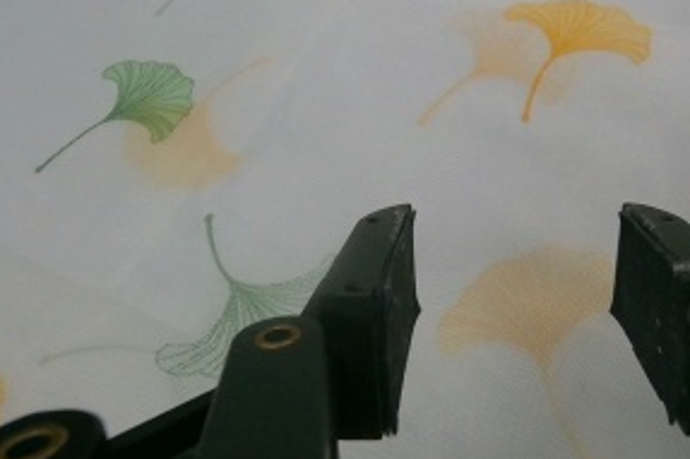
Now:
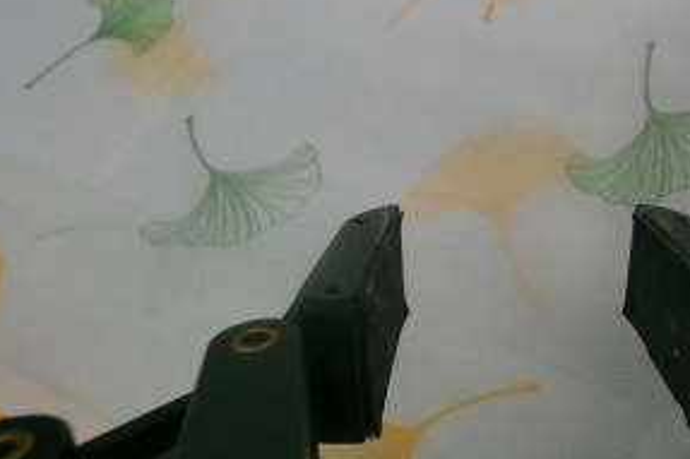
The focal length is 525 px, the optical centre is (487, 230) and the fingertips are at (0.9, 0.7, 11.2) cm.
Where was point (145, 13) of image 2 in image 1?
[163, 92]
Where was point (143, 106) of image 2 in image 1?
[159, 201]
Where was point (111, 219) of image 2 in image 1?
[124, 339]
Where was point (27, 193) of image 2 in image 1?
[33, 300]
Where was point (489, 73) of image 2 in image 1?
[528, 181]
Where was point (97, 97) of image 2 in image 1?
[110, 187]
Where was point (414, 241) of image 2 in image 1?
[449, 376]
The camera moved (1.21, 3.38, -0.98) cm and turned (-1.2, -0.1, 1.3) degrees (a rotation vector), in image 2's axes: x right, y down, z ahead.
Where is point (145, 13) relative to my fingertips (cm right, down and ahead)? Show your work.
In image 1: (163, 92)
Lens distortion: small
Without the rotation = (163, 92) rotated by (1.2, 0.1, -1.3) degrees = (159, 88)
Parallax in y = 88 - 13 = 75 px
Pixels from centre = 88 - 230 = -142 px
Depth = (focal length * move down - pixels from centre * move ahead) / parallax = (525 * 3.38 - (-142) * (-0.98)) / 75 = (1774.5 - 139.16) / 75 = 1635.34 / 75 = 21.8 cm
Right of the camera: about -14.4 cm
Down from the camera: about -9.1 cm
Offset = (right, down, depth) - fingertips = (-14.4, -9.1, 21.8) - (0.9, 0.7, 11.2) = (-15.3, -9.8, 10.6) cm
If I closed now, would that point be between the fingertips? no
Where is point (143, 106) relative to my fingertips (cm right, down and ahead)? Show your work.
In image 1: (159, 201)
Lens distortion: small
Without the rotation = (159, 201) rotated by (1.2, 0.1, -1.3) degrees = (159, 197)
Parallax in y = 197 - 106 = 91 px
Pixels from centre = 197 - 230 = -33 px
Depth = (focal length * move down - pixels from centre * move ahead) / parallax = (525 * 3.38 - (-33) * (-0.98)) / 91 = (1774.5 - 32.34) / 91 = 1742.16 / 91 = 19.1 cm
Right of the camera: about -12.7 cm
Down from the camera: about -4.5 cm
Offset = (right, down, depth) - fingertips = (-12.7, -4.5, 19.1) - (0.9, 0.7, 11.2) = (-13.6, -5.2, 7.9) cm
If I closed now, would that point be between the fingertips? no
